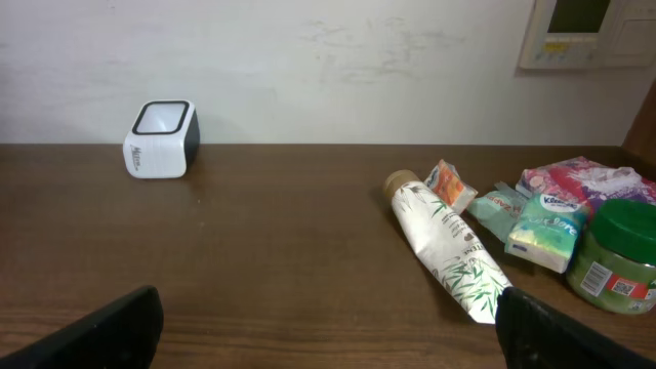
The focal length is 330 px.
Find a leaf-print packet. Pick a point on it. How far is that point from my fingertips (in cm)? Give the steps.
Where the fingertips would meet: at (324, 305), depth ≈ 9.5 cm
Leaf-print packet: at (449, 250), depth ≈ 32.6 cm
Forward = object depth - fingertip depth = 32.6 - 9.5 = 23.1 cm
Right of the fingertips ≈ 12.2 cm
Down from the fingertips ≈ 3.1 cm
Distance = sqrt(forward^2 + right^2 + down^2) = sqrt(23.1^2 + 12.2^2 + 3.1^2) = 26.3 cm
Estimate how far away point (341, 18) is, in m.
0.528
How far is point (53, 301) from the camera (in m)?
0.305
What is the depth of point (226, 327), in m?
0.283
